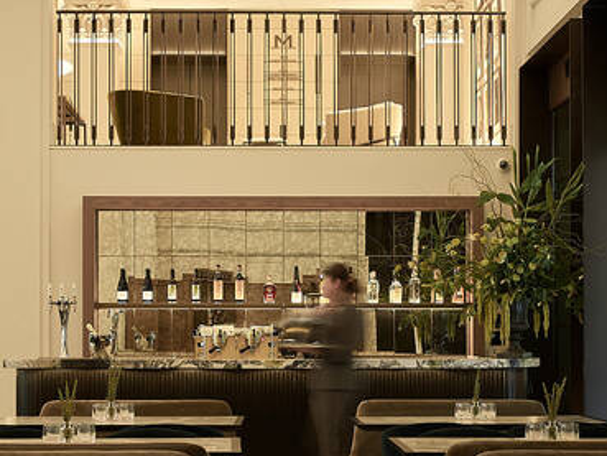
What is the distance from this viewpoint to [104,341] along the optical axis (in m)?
8.59

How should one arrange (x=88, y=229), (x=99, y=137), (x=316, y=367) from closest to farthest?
(x=316, y=367)
(x=88, y=229)
(x=99, y=137)

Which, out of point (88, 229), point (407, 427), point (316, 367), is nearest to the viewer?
point (407, 427)

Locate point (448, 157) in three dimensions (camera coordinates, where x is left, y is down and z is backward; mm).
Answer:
(-1166, -571, -10778)

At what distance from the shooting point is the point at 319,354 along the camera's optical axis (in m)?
7.85

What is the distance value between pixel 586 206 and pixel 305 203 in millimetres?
2849

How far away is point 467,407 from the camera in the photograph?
6523 millimetres

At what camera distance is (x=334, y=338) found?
778cm

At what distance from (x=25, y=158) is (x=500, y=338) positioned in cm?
398

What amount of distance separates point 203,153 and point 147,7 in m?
4.46

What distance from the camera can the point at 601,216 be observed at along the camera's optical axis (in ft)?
28.0

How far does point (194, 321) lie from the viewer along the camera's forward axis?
1091cm

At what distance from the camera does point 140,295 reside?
10847 mm

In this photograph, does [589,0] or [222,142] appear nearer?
[589,0]

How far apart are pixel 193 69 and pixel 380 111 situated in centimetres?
349

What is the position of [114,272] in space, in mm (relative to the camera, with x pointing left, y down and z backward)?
(1556, 365, -10797)

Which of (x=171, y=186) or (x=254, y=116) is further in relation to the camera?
(x=254, y=116)

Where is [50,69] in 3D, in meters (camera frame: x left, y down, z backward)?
(2.03, -1.27, -10.50)

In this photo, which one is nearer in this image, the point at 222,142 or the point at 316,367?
the point at 316,367

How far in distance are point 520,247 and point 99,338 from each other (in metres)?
2.83

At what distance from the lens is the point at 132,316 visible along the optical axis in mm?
10810

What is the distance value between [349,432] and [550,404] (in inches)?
108

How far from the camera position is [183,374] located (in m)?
8.45
